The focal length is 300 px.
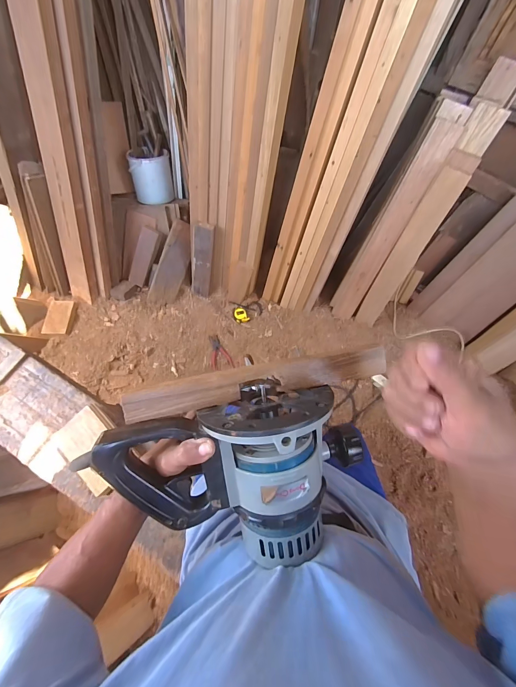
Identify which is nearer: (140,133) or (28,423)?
(28,423)

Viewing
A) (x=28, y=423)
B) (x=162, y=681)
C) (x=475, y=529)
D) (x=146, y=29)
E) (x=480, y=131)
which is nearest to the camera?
(x=162, y=681)

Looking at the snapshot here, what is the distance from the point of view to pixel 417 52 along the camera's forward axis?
0.70m

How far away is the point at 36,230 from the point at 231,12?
39.60 inches

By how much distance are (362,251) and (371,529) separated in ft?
3.34

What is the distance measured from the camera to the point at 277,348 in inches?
53.81

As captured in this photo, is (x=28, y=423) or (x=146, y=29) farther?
(x=146, y=29)

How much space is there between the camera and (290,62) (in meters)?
0.81

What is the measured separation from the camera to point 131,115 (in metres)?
1.25

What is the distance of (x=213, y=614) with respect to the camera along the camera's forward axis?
27.9cm

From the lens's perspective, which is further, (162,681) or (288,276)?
(288,276)

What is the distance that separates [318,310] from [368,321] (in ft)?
0.74

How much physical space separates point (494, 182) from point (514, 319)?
508mm

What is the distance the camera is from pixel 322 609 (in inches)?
10.65

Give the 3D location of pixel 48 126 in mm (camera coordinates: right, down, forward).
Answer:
(-682, -707, 982)

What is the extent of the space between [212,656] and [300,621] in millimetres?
76

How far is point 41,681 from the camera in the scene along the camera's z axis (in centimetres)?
22.1

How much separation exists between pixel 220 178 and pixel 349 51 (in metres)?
0.50

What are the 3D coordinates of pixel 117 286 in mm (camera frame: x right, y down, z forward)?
(-647, -262, 1383)

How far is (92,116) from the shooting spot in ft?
3.28

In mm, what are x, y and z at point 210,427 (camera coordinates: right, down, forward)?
(-49, 87, 310)

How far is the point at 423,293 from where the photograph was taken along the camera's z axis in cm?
139.4

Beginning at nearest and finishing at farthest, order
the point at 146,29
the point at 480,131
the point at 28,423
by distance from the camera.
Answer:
the point at 28,423 → the point at 480,131 → the point at 146,29
